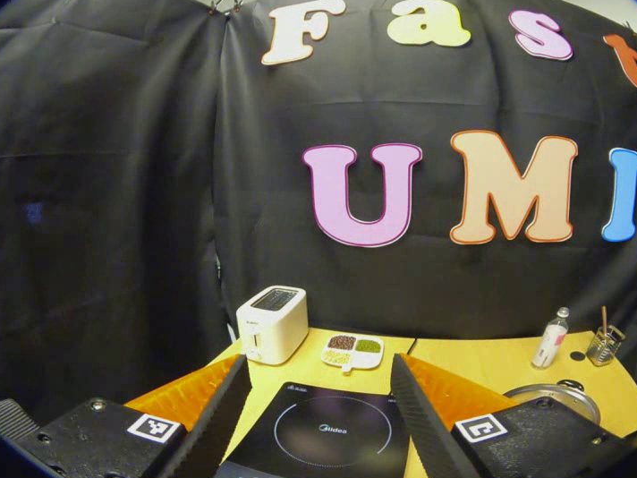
Pixel (x=505, y=241) has a depth from the camera of 59.2 cm.
From the viewpoint of this photo, the cooktop seen at (x=326, y=446) is 33.9 cm away.
The segment joining the small divided dish seen at (x=352, y=349) and the cooktop seen at (x=326, y=446) has a length of 35.3 cm.
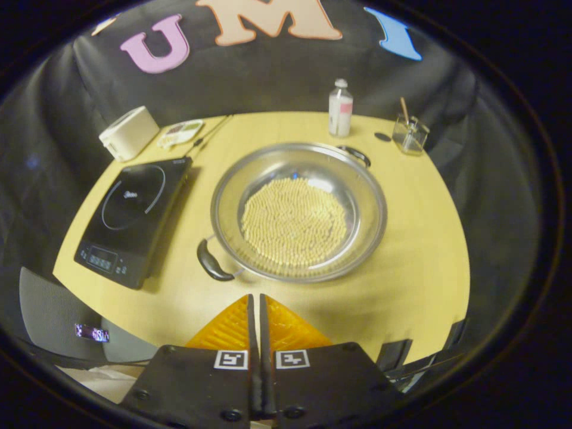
The black induction cooktop seen at (x=133, y=218) has a depth from the camera of 29.5 cm.
From the viewpoint of this photo, pixel (x=360, y=304) is 25.0 cm away.
The segment joining the wide steel pot seen at (x=297, y=211) and the bottle seen at (x=340, y=109) has a length of 33.0 cm.
